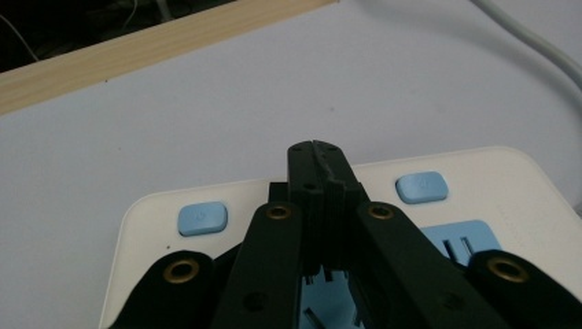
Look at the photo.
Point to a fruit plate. no fruit plate in view
what depth is the point at x=173, y=196 at roughly 4.7 inches
Which is further into the scene, the point at x=153, y=203 or the point at x=132, y=128? the point at x=132, y=128
